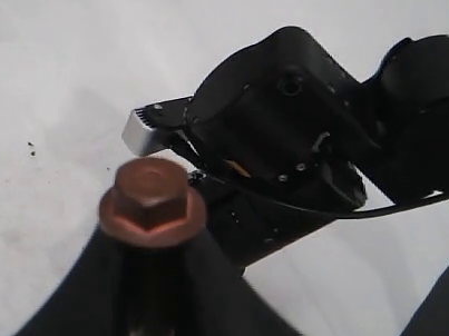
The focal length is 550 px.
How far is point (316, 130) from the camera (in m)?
0.269
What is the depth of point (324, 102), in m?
0.260
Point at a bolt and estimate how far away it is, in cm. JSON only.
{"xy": [150, 210], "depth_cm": 9.7}
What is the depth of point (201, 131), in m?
0.293
